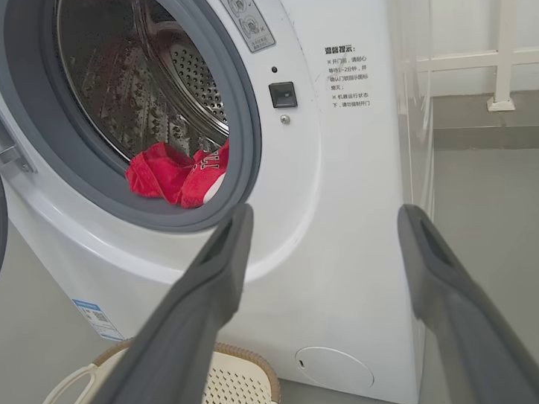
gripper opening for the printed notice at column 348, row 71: 0.031 m
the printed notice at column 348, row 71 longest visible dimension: 0.044 m
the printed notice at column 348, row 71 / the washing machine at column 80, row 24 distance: 0.429 m
